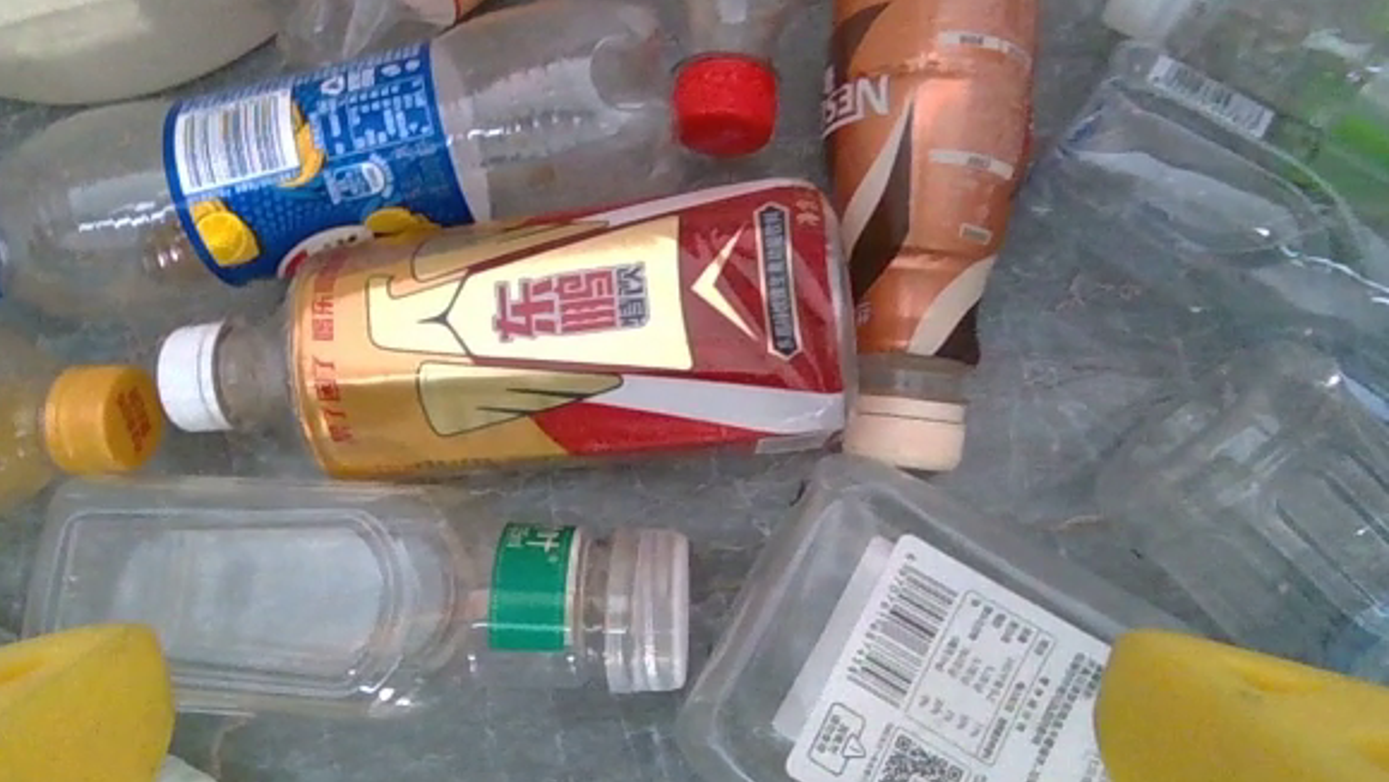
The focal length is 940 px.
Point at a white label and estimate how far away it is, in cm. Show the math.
Location: (1236, 111)
Endpoints: (1152, 69), (1268, 127)
Apparent span = sqrt((1268 - 1152)^2 + (127 - 69)^2) = 130 px
Real span ≈ 3.1 cm
Depth = focal length * real span / apparent span = 940 * 3.1 / 130 = 22.4 cm
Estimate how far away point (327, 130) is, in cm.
25.1
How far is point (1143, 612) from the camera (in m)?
0.22
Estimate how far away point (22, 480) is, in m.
0.26
